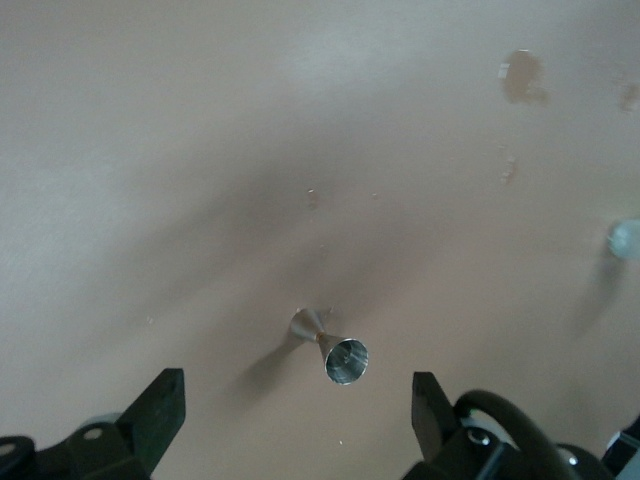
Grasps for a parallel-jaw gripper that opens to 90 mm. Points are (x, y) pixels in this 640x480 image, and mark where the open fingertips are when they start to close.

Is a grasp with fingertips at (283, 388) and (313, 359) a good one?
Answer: No

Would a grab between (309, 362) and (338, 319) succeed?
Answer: Yes

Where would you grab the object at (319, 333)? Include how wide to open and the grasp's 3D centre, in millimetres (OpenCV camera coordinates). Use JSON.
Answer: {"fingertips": [[312, 358], [340, 329]], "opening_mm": 42, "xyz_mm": [4, 104, 408]}

